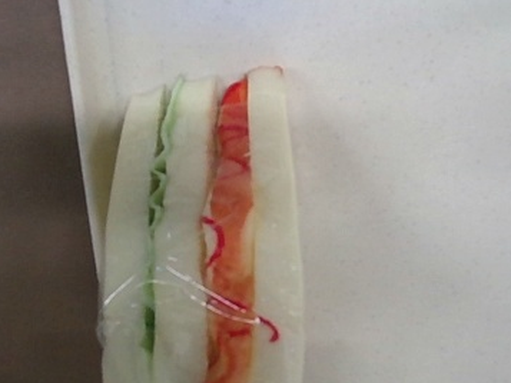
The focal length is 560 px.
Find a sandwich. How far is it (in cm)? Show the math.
Pixel: (205, 327)
Opposite edges: (100, 322), (302, 317)
Apparent size = √((302 - 100)² + (322 - 317)²) = 202 px
Physical size ≈ 4.7 cm
Distance = focal length × physical size / apparent size = 560 × 4.7 / 202 = 13.0 cm
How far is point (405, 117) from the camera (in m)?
0.182
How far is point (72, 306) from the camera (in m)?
0.208
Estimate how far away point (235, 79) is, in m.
0.178
